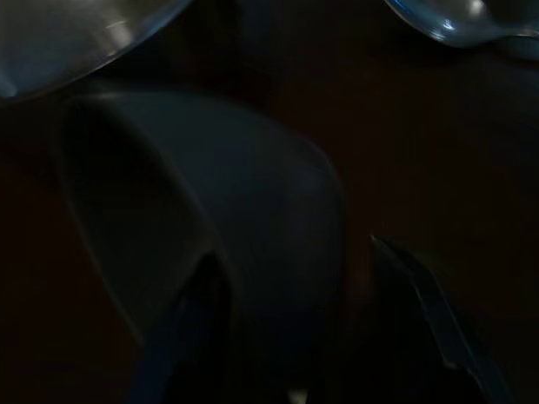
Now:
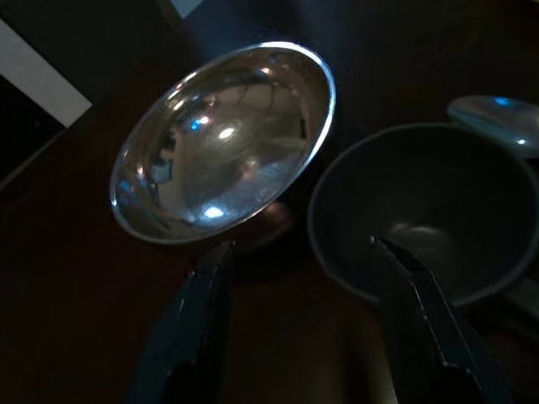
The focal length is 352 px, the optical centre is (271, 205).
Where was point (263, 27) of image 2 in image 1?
out of view
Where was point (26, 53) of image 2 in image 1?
out of view
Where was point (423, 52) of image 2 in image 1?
out of view
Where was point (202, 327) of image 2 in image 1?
on the gripper
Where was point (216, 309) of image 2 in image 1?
on the gripper
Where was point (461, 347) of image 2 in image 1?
on the gripper
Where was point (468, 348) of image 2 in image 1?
on the gripper
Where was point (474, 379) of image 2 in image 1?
on the gripper
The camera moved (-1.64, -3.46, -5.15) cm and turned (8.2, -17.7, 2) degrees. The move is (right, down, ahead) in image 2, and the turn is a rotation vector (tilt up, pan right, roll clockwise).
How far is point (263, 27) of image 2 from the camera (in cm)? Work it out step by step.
Match in image 1: out of view, so can't triangulate
Estimated depth ≈ 41.6 cm
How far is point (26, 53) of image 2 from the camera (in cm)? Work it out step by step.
Match in image 1: out of view, so can't triangulate
Estimated depth ≈ 107.9 cm
